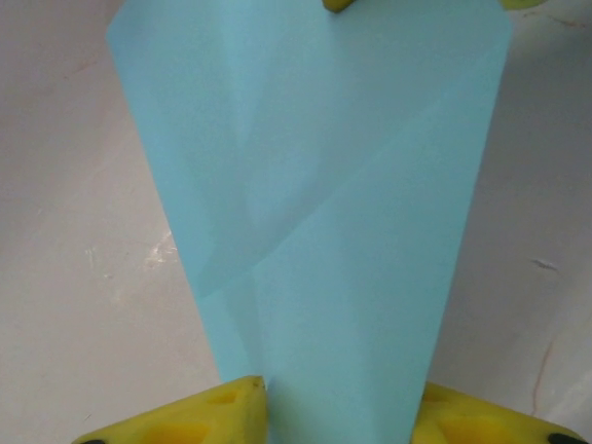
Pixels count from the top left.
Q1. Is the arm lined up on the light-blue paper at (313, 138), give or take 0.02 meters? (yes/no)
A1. no

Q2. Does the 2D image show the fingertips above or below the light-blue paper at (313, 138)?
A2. The fingertips appear below the light-blue paper at (313, 138) in the 2D image.

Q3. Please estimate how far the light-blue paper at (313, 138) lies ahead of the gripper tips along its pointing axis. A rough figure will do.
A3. Close to 0.05 meters.

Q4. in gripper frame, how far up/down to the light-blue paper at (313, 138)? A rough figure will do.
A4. It's 0.05 meters up in the gripper's frame.

